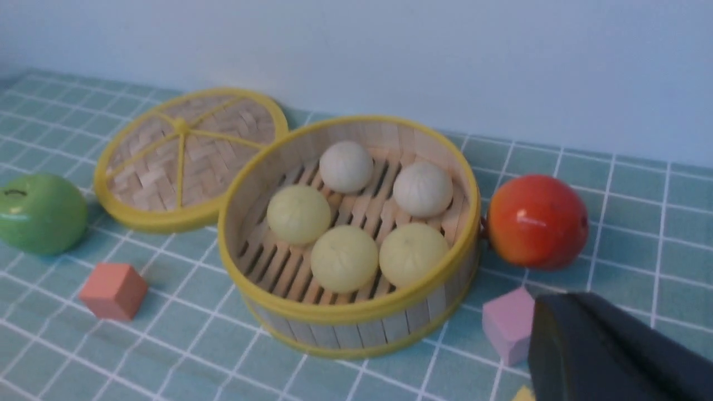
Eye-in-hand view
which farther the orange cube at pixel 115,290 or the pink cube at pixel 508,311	the orange cube
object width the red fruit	3.0 inches
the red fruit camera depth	14.9 inches
